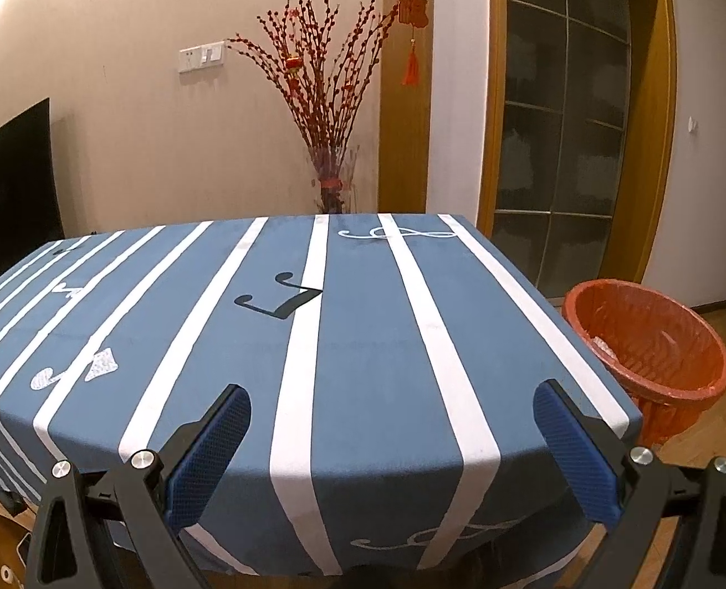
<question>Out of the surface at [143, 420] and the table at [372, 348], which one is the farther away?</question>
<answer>That's the table at [372, 348].</answer>
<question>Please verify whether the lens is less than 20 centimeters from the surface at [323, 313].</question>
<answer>Nope.</answer>
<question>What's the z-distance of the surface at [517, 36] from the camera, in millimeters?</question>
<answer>Estimated at 1040 millimeters.</answer>
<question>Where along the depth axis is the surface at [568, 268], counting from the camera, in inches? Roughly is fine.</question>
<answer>About 64 inches from the camera.</answer>
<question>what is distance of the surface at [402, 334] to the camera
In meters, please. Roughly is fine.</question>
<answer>Approximately 0.34 meters.</answer>
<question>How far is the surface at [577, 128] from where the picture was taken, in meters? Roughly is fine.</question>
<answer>It's 1.25 meters away.</answer>
